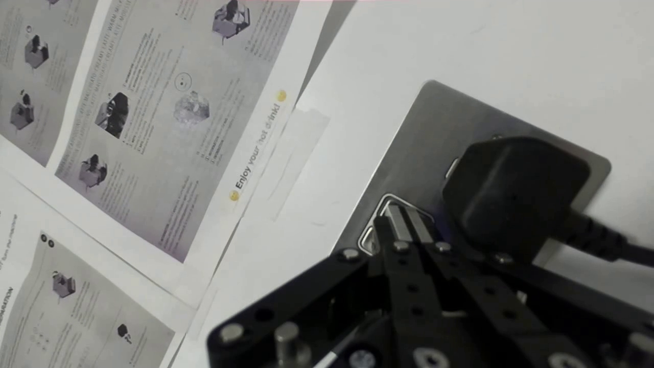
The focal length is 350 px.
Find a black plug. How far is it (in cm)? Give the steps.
Pixel: (516, 180)
Opposite edges: (481, 250), (538, 139)
Apparent span = sqrt((538 - 481)^2 + (250 - 139)^2) = 125 px
Physical span: about 4.8 cm
Distance = focal length * physical span / apparent span = 350 * 4.8 / 125 = 13.4 cm
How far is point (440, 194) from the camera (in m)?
0.170
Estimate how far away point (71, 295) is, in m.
0.246
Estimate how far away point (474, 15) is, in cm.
16.2
